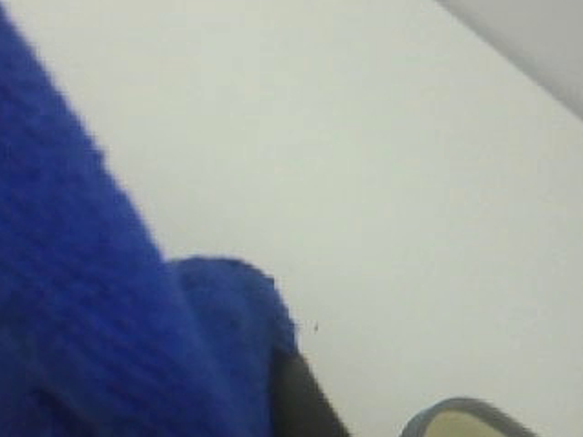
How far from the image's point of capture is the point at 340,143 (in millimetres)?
892

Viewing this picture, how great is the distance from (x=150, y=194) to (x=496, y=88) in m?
0.507

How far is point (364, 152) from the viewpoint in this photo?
2.965 feet

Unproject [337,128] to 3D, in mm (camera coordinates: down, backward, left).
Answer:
(-88, -898, -45)

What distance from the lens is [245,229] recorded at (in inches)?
30.68

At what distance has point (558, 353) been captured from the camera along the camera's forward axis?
920 mm

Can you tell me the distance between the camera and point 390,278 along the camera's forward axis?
84.5 centimetres

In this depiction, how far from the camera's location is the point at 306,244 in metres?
0.808

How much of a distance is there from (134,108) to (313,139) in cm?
18.6

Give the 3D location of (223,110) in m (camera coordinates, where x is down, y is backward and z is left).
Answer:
(-0.098, -0.827, 0.062)

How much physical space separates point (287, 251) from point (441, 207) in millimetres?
207

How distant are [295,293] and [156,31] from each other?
0.886 feet

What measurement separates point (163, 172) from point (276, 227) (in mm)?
112

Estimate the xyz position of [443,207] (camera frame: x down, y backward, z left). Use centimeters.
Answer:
(-1.1, -92.9, -15.2)

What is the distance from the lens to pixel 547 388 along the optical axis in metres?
0.888

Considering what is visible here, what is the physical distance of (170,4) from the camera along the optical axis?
0.851m

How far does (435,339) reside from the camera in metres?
0.840

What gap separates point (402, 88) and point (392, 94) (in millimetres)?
21
